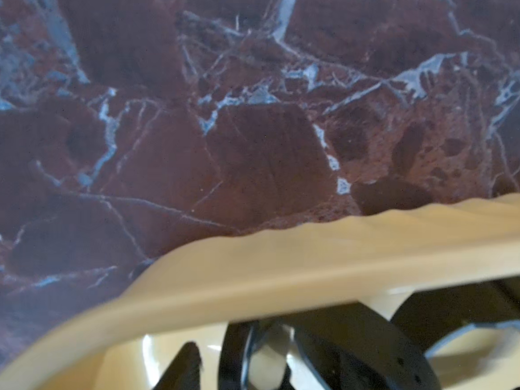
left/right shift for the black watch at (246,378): left: 0.8 cm
